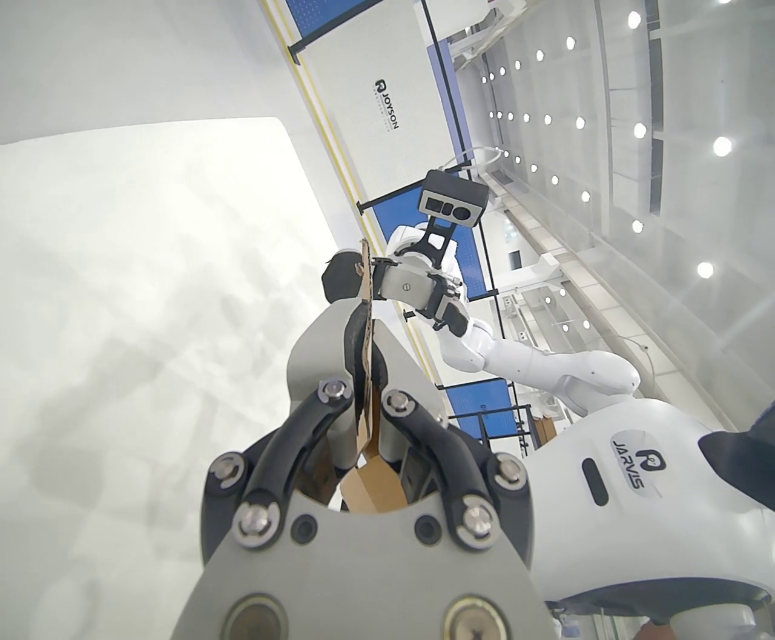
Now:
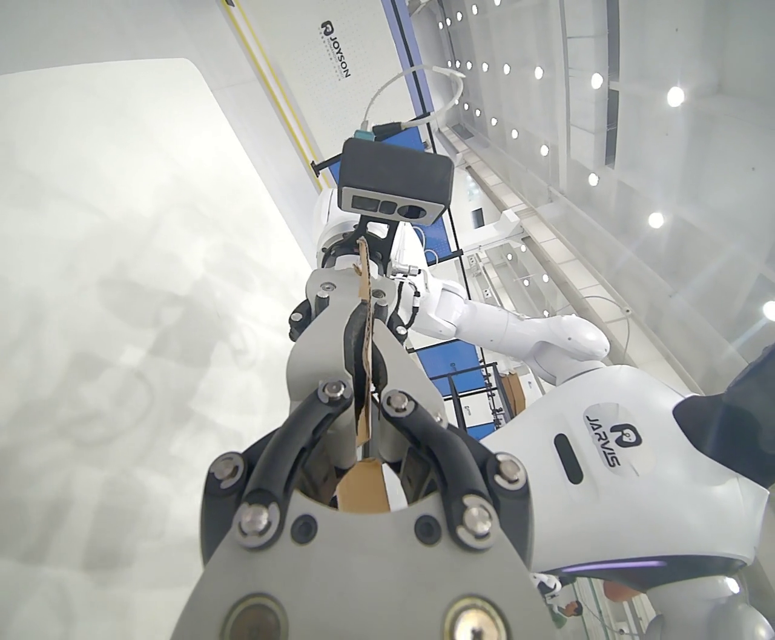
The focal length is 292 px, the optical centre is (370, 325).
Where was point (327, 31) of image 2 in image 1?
[380, 89]
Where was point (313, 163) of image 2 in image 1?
[359, 203]
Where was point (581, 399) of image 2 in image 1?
[609, 426]
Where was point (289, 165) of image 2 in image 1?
[337, 205]
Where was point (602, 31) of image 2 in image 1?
[644, 85]
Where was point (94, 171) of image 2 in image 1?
[212, 200]
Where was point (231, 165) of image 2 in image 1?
[302, 202]
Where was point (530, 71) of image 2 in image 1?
[572, 121]
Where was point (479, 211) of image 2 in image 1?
[517, 253]
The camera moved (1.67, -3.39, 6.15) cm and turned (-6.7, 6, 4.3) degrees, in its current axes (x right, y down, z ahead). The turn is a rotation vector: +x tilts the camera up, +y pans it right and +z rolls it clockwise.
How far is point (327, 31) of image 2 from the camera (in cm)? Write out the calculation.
In image 1: (380, 89)
Lens distortion: too large to triangulate
Estimated depth ≈ 209.8 cm
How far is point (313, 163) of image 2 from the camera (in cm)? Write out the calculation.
In image 1: (359, 203)
Lens distortion: small
Without the rotation = (359, 203) rotated by (6.7, -6, -4.3) degrees = (315, 161)
Disparity in x = 315 − 313 = 2 px, too small to triangulate
Estimated depth ≈ 279.1 cm
